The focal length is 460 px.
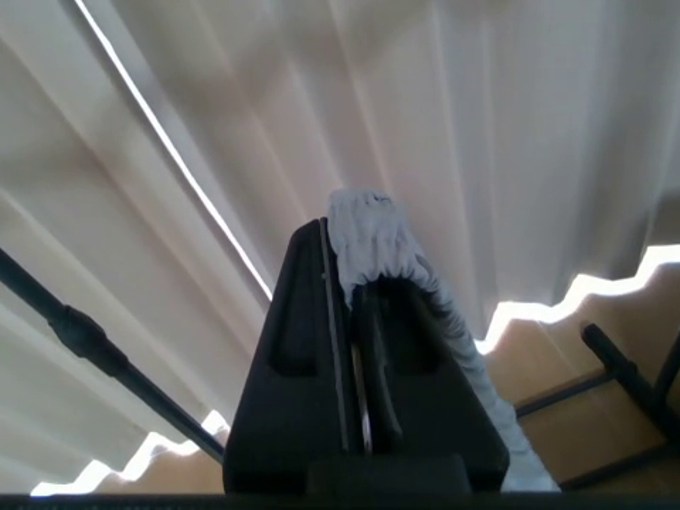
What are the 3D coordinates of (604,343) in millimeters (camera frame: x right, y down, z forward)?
(590, 199, 1080)

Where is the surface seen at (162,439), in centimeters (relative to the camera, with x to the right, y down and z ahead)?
(-47.5, 49.3, 118.4)

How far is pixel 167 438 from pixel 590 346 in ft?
3.49

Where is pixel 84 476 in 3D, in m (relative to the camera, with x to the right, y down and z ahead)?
(-0.697, 0.605, 1.188)

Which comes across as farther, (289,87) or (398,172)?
(398,172)

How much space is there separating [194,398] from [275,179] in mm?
649

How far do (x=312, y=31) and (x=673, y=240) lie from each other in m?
1.01

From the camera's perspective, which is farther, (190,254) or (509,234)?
(509,234)

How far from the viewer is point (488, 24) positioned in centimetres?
63.9

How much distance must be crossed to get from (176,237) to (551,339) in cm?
89.5

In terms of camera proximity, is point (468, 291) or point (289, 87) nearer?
point (289, 87)

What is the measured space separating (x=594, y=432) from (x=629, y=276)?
1.295 ft

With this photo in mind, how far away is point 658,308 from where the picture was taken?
1107 millimetres

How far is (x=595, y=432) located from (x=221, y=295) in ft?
2.67

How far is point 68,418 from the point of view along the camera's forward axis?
3.346ft

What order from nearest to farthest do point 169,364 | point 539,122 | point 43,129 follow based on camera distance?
point 43,129 < point 539,122 < point 169,364

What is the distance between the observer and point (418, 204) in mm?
831

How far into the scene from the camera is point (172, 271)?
815mm

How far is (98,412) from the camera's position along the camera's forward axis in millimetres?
1056

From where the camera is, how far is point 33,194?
1.949ft

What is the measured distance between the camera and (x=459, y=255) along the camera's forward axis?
36.50 inches

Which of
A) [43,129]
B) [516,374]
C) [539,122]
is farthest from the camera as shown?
[516,374]

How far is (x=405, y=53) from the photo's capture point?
626 mm
